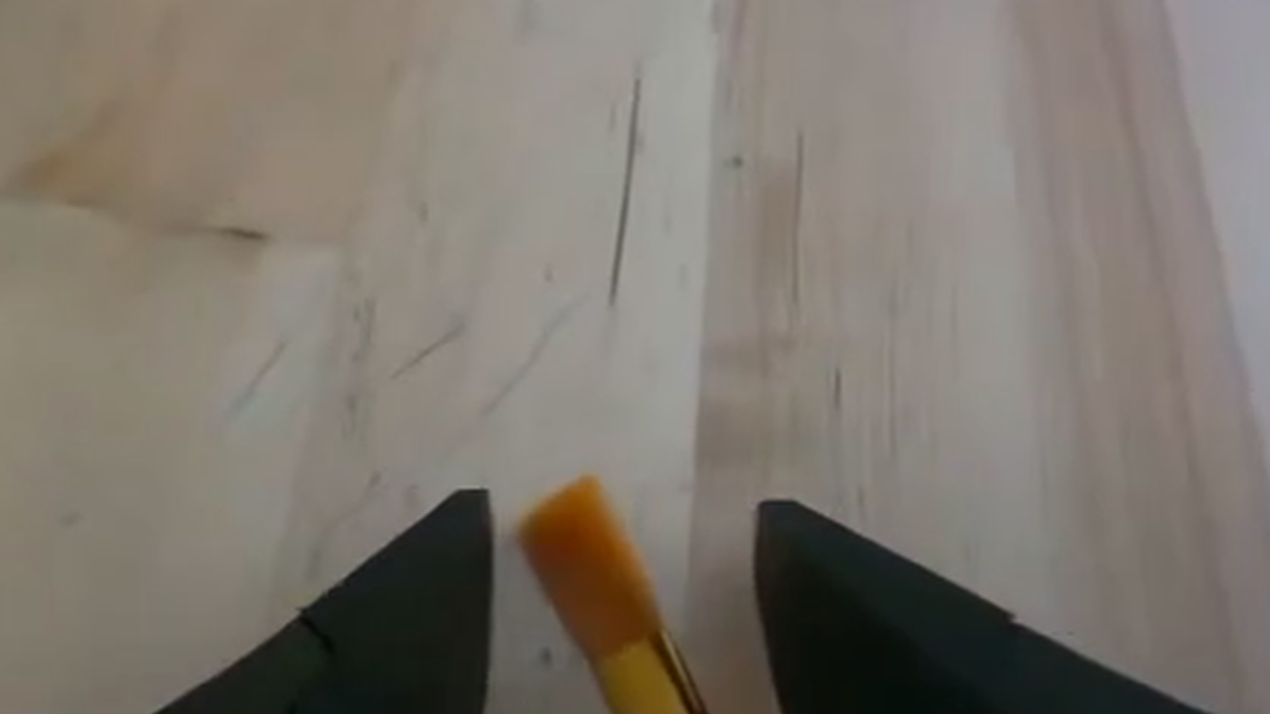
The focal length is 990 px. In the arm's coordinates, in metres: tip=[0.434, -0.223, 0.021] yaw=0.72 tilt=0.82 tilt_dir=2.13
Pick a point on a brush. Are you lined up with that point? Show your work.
Brush: at (618, 630)
Where the gripper would land if lowered straight down: (624, 543)
Offset right in the image ≈ -0.001 m
Offset up in the image ≈ -0.010 m
Image right, in the arm's axes = (cos(yaw), sin(yaw)) = (cos(0.72), sin(0.72)) = (0.752, 0.659)
Image up, in the arm's axes = (-sin(yaw), cos(yaw)) = (-0.659, 0.752)
Move = offset right × image right + offset up × image up = -0.001 × (0.752, 0.659) + (-0.010) × (-0.659, 0.752) = (0.006, -0.008) m
New position = tip + move = (0.434, -0.223) + (0.006, -0.008) = (0.440, -0.231) m
Distance to move = √(0.006² + (-0.008)²) = 0.010 m
Lined up (within 0.02 m)? 0.010 < 0.02, so yes
